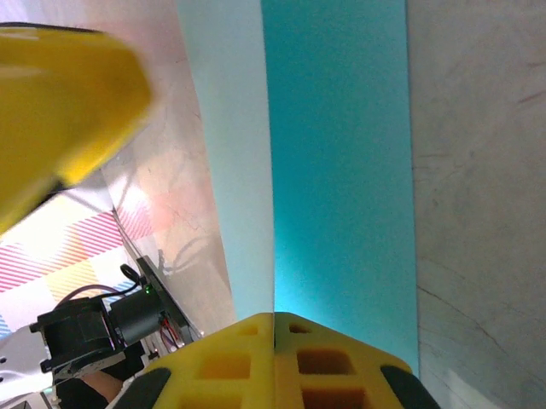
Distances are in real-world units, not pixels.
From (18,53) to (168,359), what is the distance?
0.10m

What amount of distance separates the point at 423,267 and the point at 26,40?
0.426ft

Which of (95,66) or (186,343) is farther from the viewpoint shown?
(186,343)

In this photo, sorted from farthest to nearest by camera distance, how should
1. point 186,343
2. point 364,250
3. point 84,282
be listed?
1. point 84,282
2. point 186,343
3. point 364,250

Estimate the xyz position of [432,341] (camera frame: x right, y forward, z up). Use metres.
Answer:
(0.040, 0.082, -0.033)

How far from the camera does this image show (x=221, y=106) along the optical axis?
130 millimetres

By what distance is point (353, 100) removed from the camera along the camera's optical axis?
2.90 inches

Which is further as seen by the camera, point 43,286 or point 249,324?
point 43,286

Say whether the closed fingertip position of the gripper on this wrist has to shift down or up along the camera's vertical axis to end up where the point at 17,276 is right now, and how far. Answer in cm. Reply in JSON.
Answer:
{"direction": "down", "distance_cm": 10.0}

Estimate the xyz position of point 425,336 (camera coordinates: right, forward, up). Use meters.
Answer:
(0.039, 0.083, -0.033)

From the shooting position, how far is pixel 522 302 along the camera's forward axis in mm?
60

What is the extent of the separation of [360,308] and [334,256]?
0.65 inches

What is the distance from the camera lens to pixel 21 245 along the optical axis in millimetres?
625

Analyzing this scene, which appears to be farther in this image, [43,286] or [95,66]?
[43,286]

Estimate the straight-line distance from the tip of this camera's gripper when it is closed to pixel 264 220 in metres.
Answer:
0.05

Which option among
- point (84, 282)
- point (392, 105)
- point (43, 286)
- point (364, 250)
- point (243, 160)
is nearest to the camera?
point (392, 105)

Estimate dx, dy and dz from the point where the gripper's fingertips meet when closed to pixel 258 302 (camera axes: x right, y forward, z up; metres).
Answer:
(-0.007, 0.077, -0.014)

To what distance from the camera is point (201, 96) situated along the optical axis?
14.2cm

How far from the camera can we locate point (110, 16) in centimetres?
21.4

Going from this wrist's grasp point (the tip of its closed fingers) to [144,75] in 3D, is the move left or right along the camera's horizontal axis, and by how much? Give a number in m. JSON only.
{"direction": "left", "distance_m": 0.040}

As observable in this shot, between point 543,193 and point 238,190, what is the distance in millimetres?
107

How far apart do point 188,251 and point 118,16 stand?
0.534ft

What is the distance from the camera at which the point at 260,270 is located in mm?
153

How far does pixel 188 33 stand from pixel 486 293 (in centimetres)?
13.1

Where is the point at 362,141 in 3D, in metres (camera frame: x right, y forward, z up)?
(0.021, 0.076, 0.014)

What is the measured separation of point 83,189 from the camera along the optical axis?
26.12 inches

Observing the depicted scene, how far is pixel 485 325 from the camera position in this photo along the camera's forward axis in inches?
2.68
